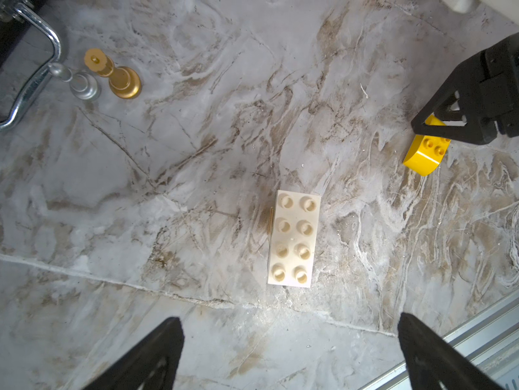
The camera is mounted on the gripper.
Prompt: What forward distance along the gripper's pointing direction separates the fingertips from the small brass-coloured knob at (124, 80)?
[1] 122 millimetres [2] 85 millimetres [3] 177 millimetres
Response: 3

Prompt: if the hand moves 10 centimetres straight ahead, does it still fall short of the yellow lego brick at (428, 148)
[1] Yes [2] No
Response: 1

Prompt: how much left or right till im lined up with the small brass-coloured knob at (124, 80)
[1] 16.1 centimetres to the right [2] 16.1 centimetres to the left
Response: 2

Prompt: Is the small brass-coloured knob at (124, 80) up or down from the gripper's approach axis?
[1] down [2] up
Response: 2

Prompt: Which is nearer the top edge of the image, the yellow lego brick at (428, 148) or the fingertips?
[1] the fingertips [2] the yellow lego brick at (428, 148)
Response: 2

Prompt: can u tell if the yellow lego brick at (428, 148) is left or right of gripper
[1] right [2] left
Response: 1

